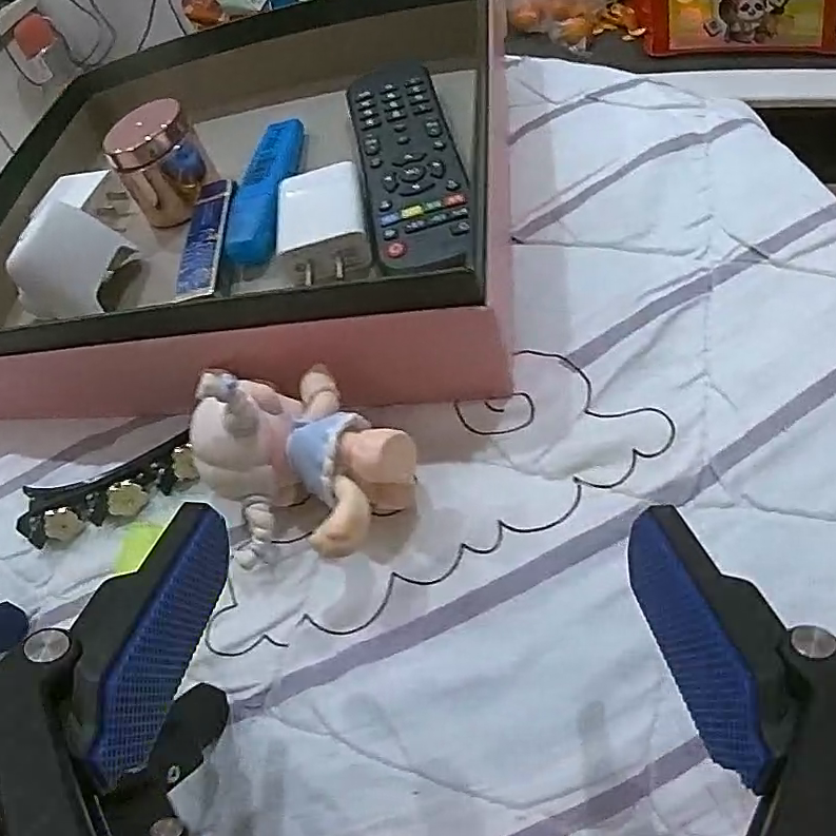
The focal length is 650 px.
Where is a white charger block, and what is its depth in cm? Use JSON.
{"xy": [322, 216], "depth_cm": 25.7}
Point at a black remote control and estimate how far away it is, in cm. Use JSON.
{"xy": [410, 164], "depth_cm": 27.6}
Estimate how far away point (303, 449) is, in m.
0.184
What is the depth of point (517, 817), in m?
0.134
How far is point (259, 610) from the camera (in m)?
0.188
